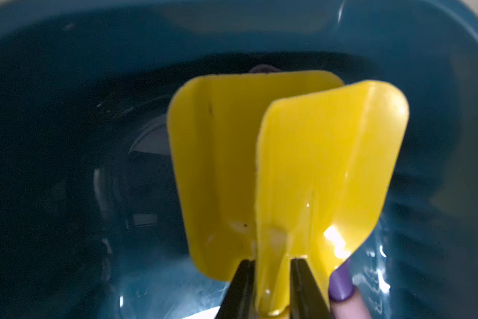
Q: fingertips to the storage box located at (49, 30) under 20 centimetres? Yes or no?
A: yes
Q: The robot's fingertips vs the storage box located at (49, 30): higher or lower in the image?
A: lower
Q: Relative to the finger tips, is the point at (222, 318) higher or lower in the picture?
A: lower
